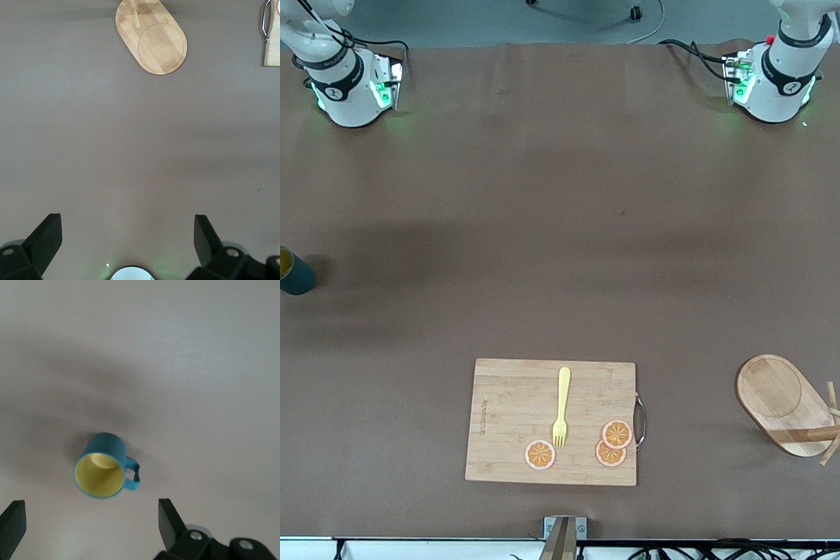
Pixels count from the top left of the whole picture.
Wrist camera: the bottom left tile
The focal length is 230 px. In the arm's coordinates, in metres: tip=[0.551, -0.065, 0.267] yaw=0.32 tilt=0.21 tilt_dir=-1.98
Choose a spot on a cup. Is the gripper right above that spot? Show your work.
Cup: at (101, 473)
Spot straight below the gripper: (120, 415)
Error right in the image ≈ -0.033 m
Error up in the image ≈ -0.107 m
Image right, in the arm's axes = (cos(yaw), sin(yaw)) = (cos(0.32), sin(0.32)) = (0.949, 0.315)
Image up, in the arm's axes = (-sin(yaw), cos(yaw)) = (-0.315, 0.949)
Move = error right × image right + error up × image up = -0.033 × (0.949, 0.315) + (-0.107) × (-0.315, 0.949) = (0.002, -0.112) m
Target = tip + move = (0.551, -0.065) + (0.002, -0.112) = (0.553, -0.177) m
Length of the move = √(0.002² + (-0.112)²) = 0.112 m
Lined up (within 0.02 m)? 0.112 ≥ 0.02, so no
